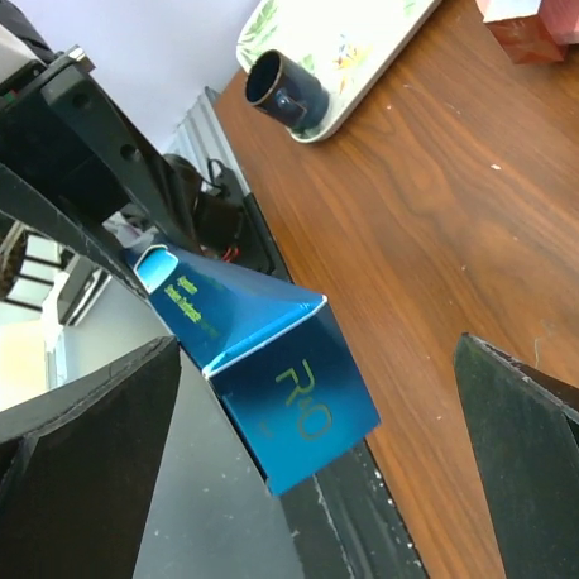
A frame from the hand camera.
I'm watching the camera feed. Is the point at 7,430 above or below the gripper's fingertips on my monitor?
below
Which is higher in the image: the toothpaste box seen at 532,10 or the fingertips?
the toothpaste box seen at 532,10
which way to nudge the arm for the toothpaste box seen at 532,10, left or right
right
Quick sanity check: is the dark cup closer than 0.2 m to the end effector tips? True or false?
false
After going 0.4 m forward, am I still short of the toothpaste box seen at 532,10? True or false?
false
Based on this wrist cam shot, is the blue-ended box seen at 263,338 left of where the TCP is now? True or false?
true
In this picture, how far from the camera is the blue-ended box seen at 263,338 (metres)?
0.127
